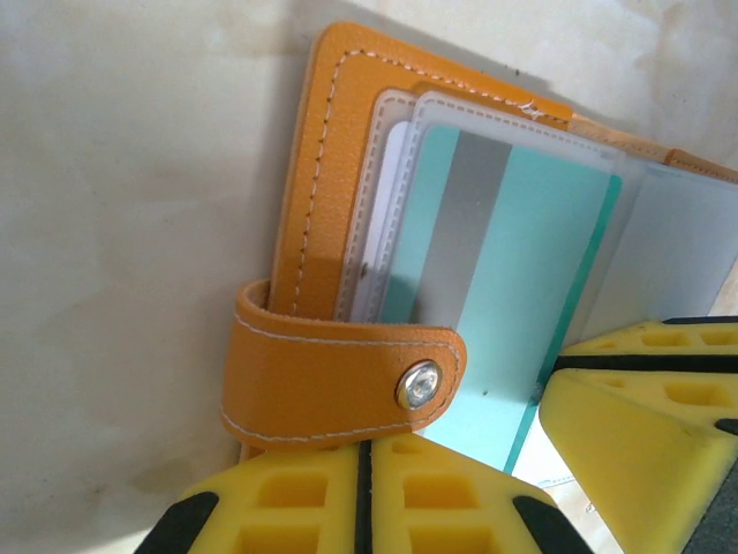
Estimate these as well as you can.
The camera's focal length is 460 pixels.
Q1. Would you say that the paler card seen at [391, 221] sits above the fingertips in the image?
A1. Yes

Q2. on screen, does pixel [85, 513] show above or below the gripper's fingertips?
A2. Below

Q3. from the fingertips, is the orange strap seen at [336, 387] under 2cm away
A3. No

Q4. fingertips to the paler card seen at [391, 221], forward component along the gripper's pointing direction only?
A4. About 0.7cm

